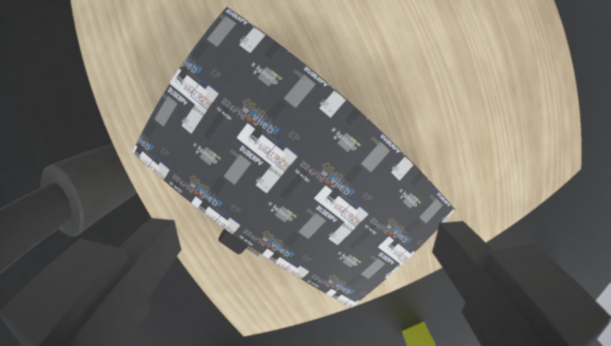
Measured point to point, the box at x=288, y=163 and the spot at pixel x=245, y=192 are 3.2 centimeters apart.
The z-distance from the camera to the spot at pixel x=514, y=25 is 16.5 centimeters.
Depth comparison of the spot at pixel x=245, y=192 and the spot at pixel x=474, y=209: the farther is the spot at pixel x=474, y=209.
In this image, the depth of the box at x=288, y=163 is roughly 14.4 centimeters.
